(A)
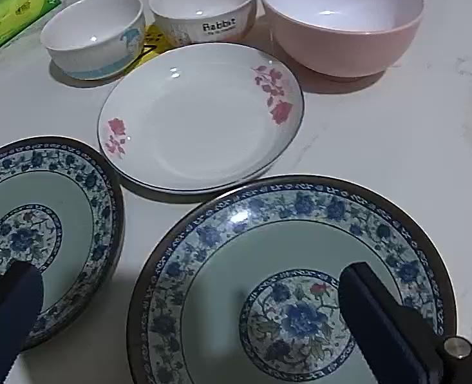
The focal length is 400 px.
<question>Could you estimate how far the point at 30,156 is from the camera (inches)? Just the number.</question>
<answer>12.6</answer>
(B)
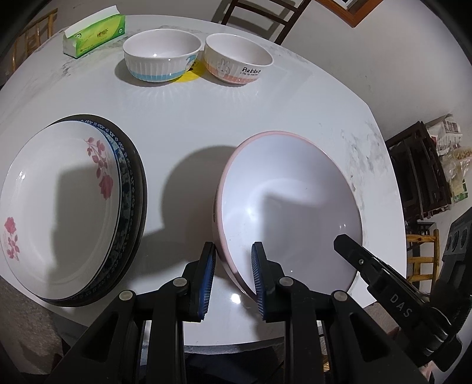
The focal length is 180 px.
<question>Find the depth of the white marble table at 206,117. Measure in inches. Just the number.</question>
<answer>8.7</answer>
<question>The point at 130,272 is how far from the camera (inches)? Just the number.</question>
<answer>5.6</answer>
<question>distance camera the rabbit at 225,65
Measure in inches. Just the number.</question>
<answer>8.0</answer>
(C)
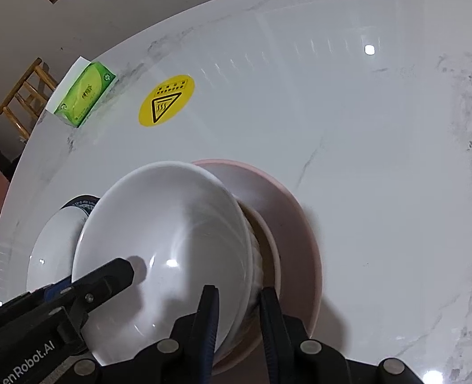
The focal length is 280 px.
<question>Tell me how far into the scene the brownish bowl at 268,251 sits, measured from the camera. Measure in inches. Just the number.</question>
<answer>5.4</answer>
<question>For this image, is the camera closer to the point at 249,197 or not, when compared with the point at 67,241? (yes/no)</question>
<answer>yes</answer>
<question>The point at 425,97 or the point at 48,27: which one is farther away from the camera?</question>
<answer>point at 48,27</answer>
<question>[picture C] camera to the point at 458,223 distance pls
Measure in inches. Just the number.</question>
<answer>6.3</answer>
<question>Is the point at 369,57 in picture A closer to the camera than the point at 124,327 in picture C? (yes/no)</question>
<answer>no</answer>
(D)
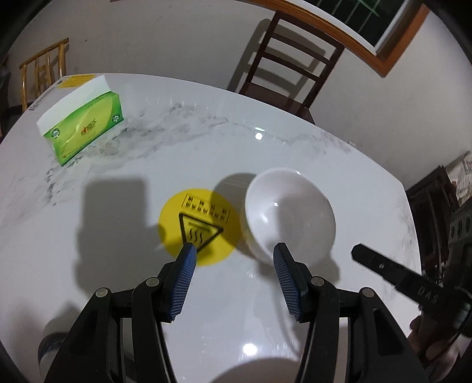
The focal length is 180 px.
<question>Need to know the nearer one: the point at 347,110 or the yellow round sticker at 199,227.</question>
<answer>yellow round sticker at 199,227</answer>
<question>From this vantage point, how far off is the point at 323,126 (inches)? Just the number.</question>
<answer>39.5</answer>
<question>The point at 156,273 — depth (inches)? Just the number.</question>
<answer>6.8</answer>
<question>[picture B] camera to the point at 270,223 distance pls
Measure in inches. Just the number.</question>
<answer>7.5</answer>
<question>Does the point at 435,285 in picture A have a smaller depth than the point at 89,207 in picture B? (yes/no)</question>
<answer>no</answer>
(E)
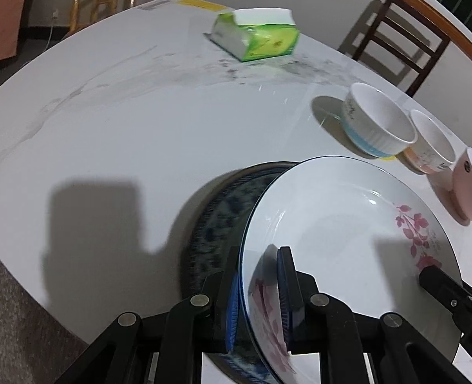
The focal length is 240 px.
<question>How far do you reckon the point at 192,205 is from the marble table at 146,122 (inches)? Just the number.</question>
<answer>4.5</answer>
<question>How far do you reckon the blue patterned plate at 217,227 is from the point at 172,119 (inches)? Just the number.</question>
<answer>5.6</answer>
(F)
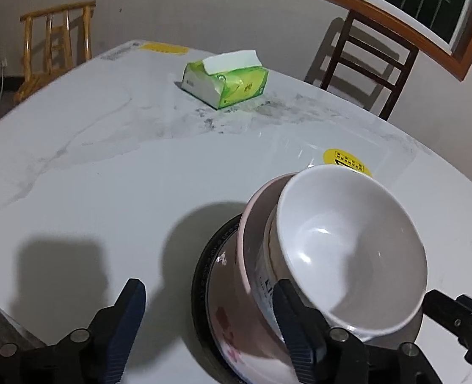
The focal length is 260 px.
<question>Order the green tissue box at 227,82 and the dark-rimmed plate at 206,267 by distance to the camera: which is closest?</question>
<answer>dark-rimmed plate</answer>
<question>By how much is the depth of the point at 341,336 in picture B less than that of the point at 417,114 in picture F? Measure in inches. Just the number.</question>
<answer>41.0</answer>
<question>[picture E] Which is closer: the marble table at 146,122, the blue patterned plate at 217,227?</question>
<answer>blue patterned plate</answer>
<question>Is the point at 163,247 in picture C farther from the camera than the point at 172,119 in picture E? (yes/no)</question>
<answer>no</answer>
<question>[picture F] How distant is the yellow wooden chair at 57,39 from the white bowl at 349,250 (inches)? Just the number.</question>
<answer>61.0</answer>
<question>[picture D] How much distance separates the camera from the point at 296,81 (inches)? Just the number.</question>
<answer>31.0</answer>
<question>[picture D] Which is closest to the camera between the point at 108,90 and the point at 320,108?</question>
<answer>point at 108,90</answer>
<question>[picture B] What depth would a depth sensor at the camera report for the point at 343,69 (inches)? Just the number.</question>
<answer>34.7</answer>
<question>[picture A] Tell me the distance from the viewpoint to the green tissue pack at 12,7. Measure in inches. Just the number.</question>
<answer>18.1</answer>
